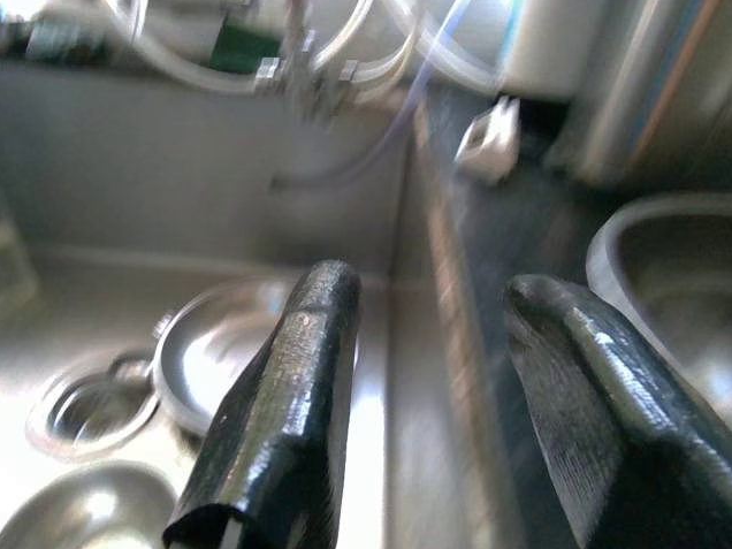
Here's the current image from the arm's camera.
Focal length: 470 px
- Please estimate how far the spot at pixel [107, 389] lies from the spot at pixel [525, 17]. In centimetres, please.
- about 49.2 cm
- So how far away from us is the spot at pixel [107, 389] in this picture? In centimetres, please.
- about 44.3 cm
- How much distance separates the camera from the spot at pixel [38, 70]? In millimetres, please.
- about 447 mm
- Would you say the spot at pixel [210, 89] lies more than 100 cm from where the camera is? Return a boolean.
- false
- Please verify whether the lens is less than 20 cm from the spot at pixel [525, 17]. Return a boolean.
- false
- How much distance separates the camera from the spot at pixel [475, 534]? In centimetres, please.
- about 12.8 cm
